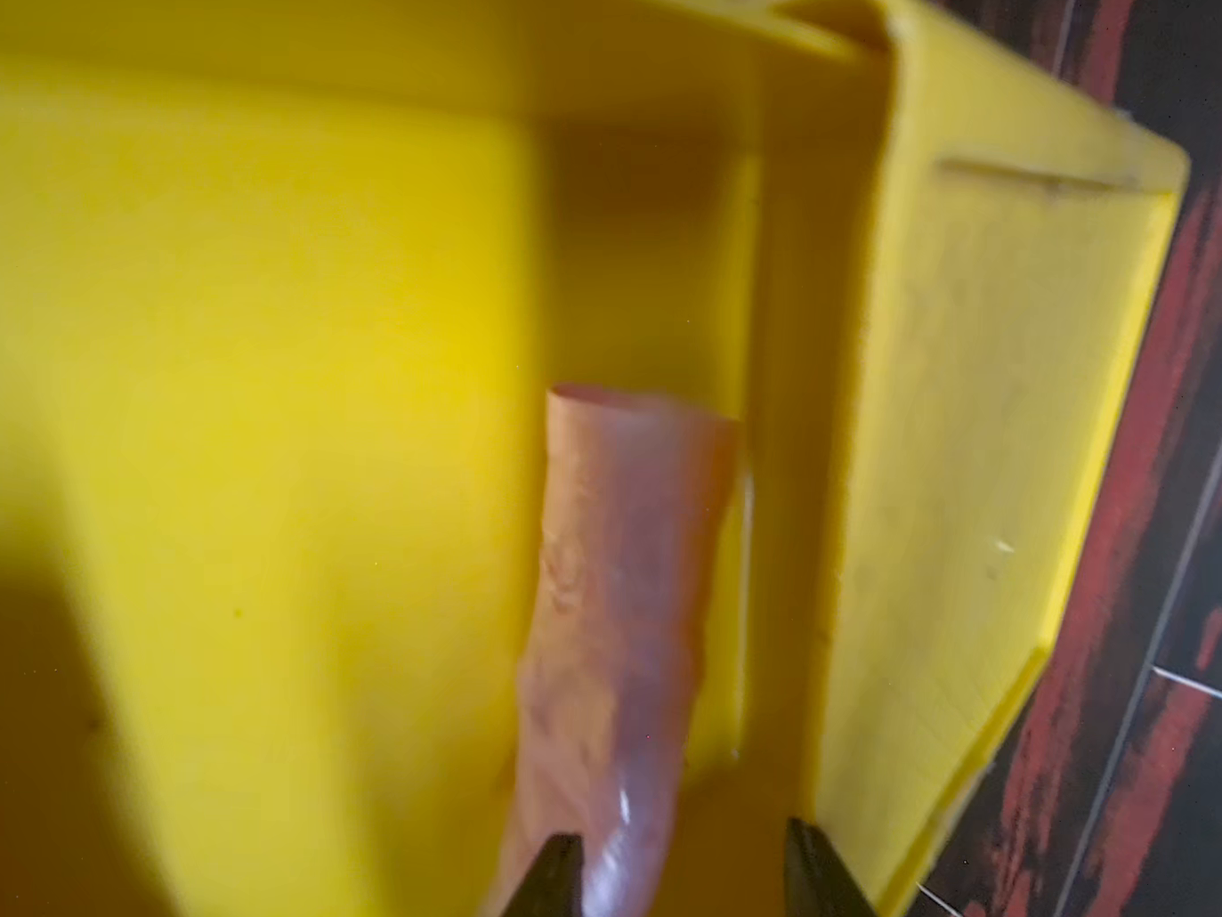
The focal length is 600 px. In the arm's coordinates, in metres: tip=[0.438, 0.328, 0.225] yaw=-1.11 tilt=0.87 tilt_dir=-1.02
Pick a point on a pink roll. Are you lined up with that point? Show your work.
Pink roll: pixel (627, 722)
Going straight down, the gripper lands at: (569, 779)
Gap right in the image ≈ 0.010 m
Gap up in the image ≈ 0.009 m
Image right, in the arm's axes = (cos(yaw), sin(yaw)) = (cos(-1.11), sin(-1.11)) = (0.445, -0.896)
Image up, in the arm's axes = (-sin(yaw), cos(yaw)) = (0.896, 0.445)
Move = gap right × image right + gap up × image up = 0.010 × (0.445, -0.896) + 0.009 × (0.896, 0.445) = (0.013, -0.005) m
Goal = tip + move = (0.438, 0.328) + (0.013, -0.005) = (0.451, 0.323) m
Distance to move = √(0.013² + (-0.005)²) = 0.014 m
Lined up (within 0.02 m)? 0.014 < 0.02, so yes
